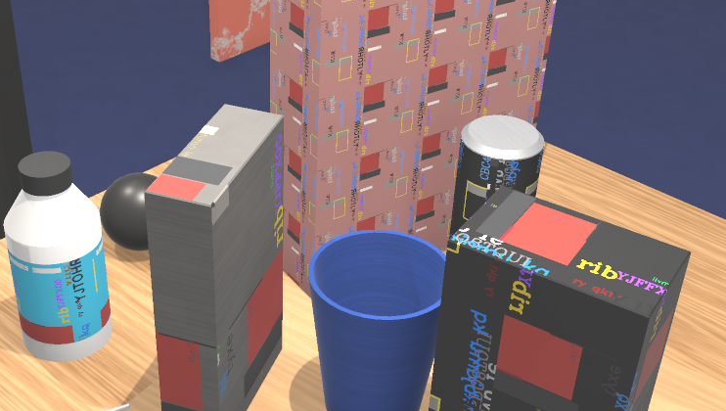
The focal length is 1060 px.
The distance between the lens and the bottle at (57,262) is 63.1cm.
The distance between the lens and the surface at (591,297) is 48.1cm.
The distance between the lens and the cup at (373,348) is 58.1cm.
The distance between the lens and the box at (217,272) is 54.5cm.
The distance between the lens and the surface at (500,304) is 51.1cm.
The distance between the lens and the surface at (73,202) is 63.2cm.
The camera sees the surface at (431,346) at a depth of 60.1cm.
